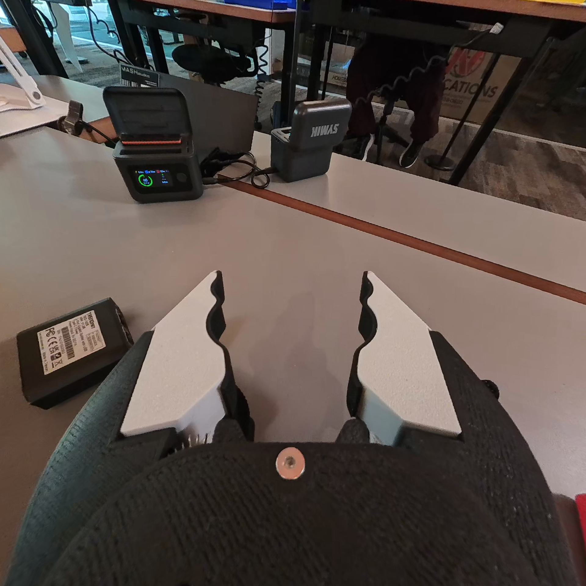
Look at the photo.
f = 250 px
Depth reading at pixel (240, 157)? Tell me briefly.
Answer:
Looks like 0.363 m.
Distance of pixel (382, 131) from the lens? Tell me briefly.
Answer:
About 1.905 m.
Under 0.06 m from the camera, pixel (151, 385)?
Answer:
no
Need the farther of pixel (438, 391) and pixel (62, 88) from the camera. Answer in a sentence.
Answer:
Pixel (62, 88) is further.
